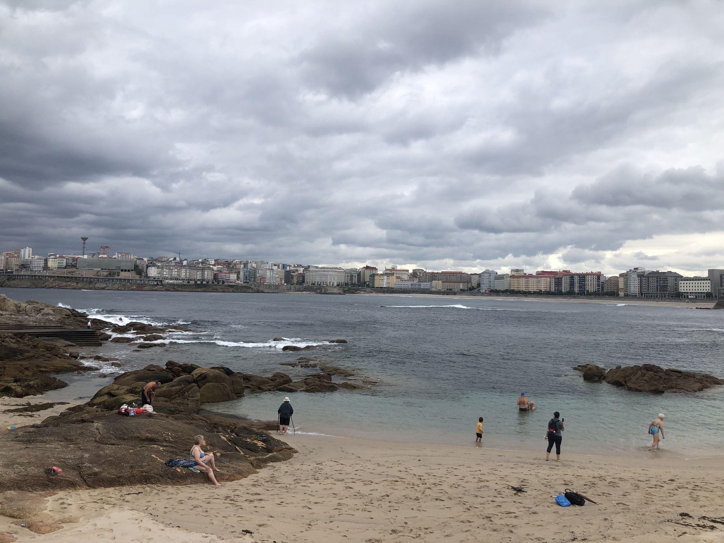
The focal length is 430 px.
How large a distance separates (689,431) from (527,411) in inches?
226

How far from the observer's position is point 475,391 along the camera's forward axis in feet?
72.5

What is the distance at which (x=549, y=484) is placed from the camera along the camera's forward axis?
10.1 meters

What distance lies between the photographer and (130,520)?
22.6 ft

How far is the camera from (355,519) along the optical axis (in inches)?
303

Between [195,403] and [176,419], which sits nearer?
[176,419]

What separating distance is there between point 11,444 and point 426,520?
8.64m

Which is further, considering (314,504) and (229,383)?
(229,383)

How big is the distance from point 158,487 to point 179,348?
91.7 ft

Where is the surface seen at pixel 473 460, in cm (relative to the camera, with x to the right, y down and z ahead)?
(316, 533, 1222)

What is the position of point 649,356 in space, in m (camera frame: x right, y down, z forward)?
(23.89, 7.05, 36.03)

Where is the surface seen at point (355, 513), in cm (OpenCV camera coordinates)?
(-12, 445, 795)

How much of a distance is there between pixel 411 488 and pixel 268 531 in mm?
3777

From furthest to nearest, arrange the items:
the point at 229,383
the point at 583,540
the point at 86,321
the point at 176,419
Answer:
the point at 86,321
the point at 229,383
the point at 176,419
the point at 583,540

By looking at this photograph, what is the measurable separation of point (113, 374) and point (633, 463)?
24443mm

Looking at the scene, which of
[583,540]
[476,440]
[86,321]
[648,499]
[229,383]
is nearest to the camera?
[583,540]

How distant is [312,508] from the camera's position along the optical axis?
26.5 ft

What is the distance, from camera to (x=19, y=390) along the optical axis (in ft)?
58.4

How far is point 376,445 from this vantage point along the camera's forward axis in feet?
44.2

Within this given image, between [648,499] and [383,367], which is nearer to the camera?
[648,499]

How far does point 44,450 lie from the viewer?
28.8 feet

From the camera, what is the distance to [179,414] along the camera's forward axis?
13.1m

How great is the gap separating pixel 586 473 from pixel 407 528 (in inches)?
250
